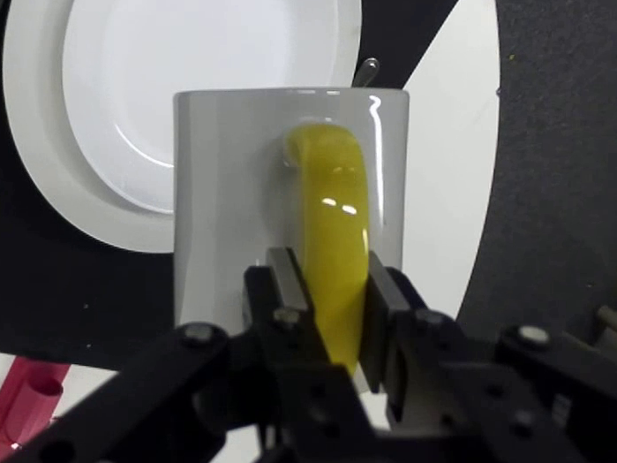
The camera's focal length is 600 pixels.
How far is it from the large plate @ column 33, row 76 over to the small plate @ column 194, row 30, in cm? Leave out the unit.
10.3
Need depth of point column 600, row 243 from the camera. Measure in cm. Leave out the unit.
312.9
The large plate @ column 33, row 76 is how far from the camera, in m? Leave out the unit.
0.283
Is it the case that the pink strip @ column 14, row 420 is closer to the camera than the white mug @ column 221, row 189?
No.
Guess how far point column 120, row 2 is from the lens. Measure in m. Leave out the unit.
0.304
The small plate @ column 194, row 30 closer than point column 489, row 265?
Yes.
